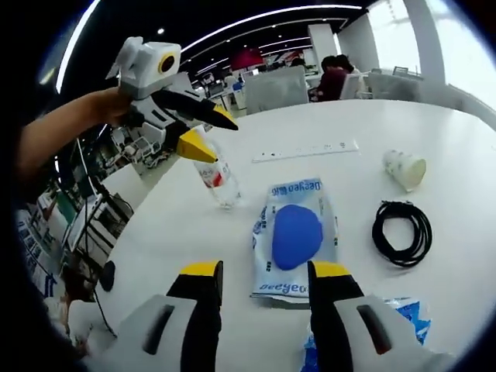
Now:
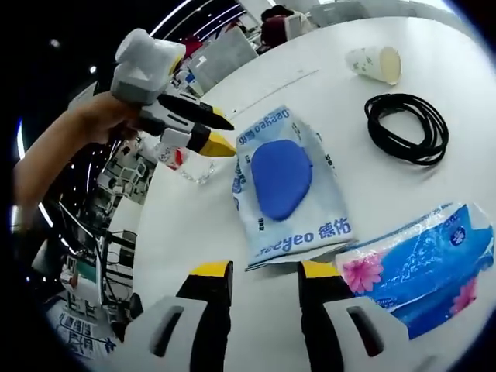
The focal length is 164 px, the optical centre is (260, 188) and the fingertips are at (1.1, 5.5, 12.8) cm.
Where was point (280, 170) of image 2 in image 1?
[297, 233]
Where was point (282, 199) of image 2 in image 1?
[291, 255]
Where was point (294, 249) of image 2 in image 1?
[291, 293]
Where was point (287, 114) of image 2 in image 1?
[319, 187]
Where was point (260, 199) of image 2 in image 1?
[274, 247]
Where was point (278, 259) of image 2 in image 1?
[277, 296]
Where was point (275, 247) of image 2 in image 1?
[276, 287]
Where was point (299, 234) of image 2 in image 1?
[296, 284]
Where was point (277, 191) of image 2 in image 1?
[289, 247]
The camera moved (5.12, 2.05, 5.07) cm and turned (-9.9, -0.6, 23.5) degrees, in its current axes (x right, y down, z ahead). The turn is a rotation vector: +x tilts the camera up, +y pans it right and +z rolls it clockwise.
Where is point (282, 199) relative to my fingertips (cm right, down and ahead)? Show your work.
Match in image 1: (291, 255)
Lens distortion: too large to triangulate
Depth ≈ 18.4 cm
Right of the camera = (x − centre x) × depth ÷ focal length = (282 − 260) × 18.4 ÷ 164 = 2.5 cm
Down from the camera = (y − centre y) × depth ÷ focal length = (199 − 188) × 18.4 ÷ 164 = 1.2 cm
Offset = (right, down, depth) − fingertips = (2.5, 1.2, 18.4) − (1.1, 5.5, 12.8) = (1.4, -4.3, 5.6) cm
Would closing now pinch that exact spot? no
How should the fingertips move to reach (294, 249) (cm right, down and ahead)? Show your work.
Match in image 1: (291, 293)
Lens distortion: too large to triangulate
Depth ≈ 14.1 cm
Right of the camera ≈ 3.1 cm
Down from the camera ≈ 5.5 cm
Offset = (right, down, depth) − fingertips = (3.1, 5.5, 14.1) − (1.1, 5.5, 12.8) = (2.0, 0.0, 1.3) cm
Would closing now pinch that exact spot? maybe
